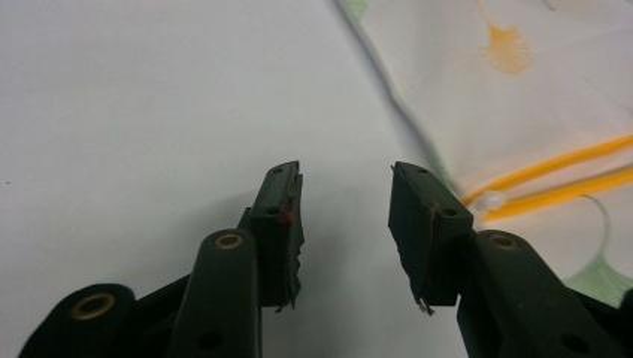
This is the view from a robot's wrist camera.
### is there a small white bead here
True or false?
True.

